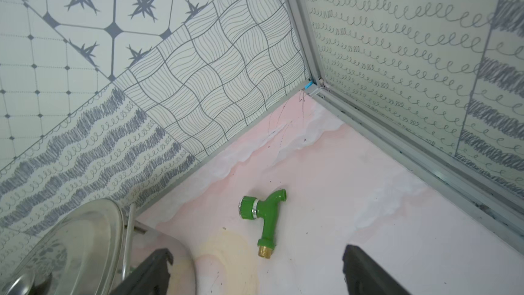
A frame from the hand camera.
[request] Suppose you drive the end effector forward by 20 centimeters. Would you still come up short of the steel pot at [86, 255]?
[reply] No
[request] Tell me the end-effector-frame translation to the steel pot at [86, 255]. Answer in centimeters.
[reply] The gripper should go 22.0 centimeters left, 15.3 centimeters down and 11.1 centimeters forward.
